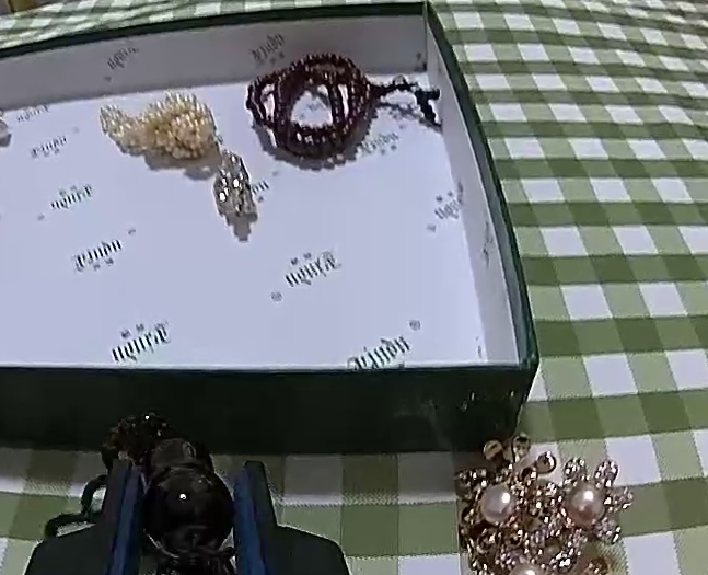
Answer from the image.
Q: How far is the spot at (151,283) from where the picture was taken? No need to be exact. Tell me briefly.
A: About 0.22 metres from the camera.
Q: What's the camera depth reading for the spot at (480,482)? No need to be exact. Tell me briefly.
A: The camera is 0.16 metres from the spot at (480,482).
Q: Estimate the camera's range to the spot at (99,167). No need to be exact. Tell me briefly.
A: Estimated at 0.27 metres.
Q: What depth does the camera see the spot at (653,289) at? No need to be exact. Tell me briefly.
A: 0.21 metres, roughly.
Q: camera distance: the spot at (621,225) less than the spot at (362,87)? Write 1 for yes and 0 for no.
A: 1
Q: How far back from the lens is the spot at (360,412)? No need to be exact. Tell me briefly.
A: 0.16 metres or so.
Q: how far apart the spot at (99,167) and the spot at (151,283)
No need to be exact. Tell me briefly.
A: Best guess: 0.08 metres.
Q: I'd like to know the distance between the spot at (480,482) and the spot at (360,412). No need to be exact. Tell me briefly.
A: Close to 0.04 metres.
